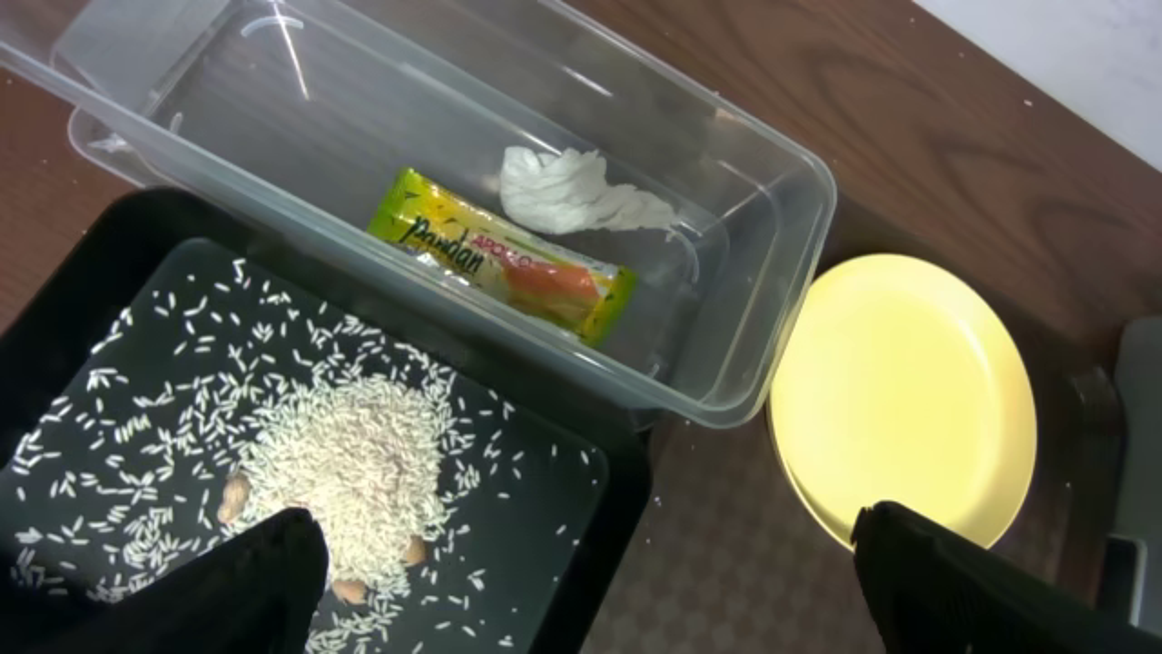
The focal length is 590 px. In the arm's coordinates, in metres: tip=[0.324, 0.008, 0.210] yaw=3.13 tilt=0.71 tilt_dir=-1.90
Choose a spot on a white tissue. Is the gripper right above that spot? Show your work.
White tissue: pixel (558, 198)
Spot straight below the gripper: (473, 479)
Offset right in the image: about 0.034 m
Offset up in the image: about 0.141 m
Image right, in the arm's axes = (cos(yaw), sin(yaw)) = (cos(3.13), sin(3.13)) = (-1.000, 0.012)
Image up, in the arm's axes = (-sin(yaw), cos(yaw)) = (-0.012, -1.000)
Move = offset right * image right + offset up * image up = 0.034 * (-1.000, 0.012) + 0.141 * (-0.012, -1.000) = (-0.036, -0.141) m
Goal = tip + move = (0.324, 0.008) + (-0.036, -0.141) = (0.288, -0.133) m
Length of the move = sqrt((-0.036)^2 + (-0.141)^2) = 0.146 m
Lined up (within 0.02 m)? 0.146 >= 0.02, so no
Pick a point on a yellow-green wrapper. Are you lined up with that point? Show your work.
Yellow-green wrapper: pixel (571, 289)
Spot straight below the gripper: (473, 479)
Offset right in the image: about 0.045 m
Offset up in the image: about 0.098 m
Image right, in the arm's axes = (cos(yaw), sin(yaw)) = (cos(3.13), sin(3.13)) = (-1.000, 0.012)
Image up, in the arm's axes = (-sin(yaw), cos(yaw)) = (-0.012, -1.000)
Move = offset right * image right + offset up * image up = 0.045 * (-1.000, 0.012) + 0.098 * (-0.012, -1.000) = (-0.046, -0.097) m
Goal = tip + move = (0.324, 0.008) + (-0.046, -0.097) = (0.278, -0.089) m
Length of the move = sqrt((-0.046)^2 + (-0.097)^2) = 0.107 m
Lined up (within 0.02 m)? 0.107 >= 0.02, so no
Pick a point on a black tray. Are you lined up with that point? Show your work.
Black tray: pixel (164, 244)
Spot straight below the gripper: (473, 479)
Offset right in the image: about -0.152 m
Offset up in the image: about 0.110 m
Image right, in the arm's axes = (cos(yaw), sin(yaw)) = (cos(3.13), sin(3.13)) = (-1.000, 0.012)
Image up, in the arm's axes = (-sin(yaw), cos(yaw)) = (-0.012, -1.000)
Move = offset right * image right + offset up * image up = -0.152 * (-1.000, 0.012) + 0.110 * (-0.012, -1.000) = (0.151, -0.112) m
Goal = tip + move = (0.324, 0.008) + (0.151, -0.112) = (0.475, -0.104) m
Length of the move = sqrt(0.151^2 + (-0.112)^2) = 0.188 m
Lined up (within 0.02 m)? 0.188 >= 0.02, so no
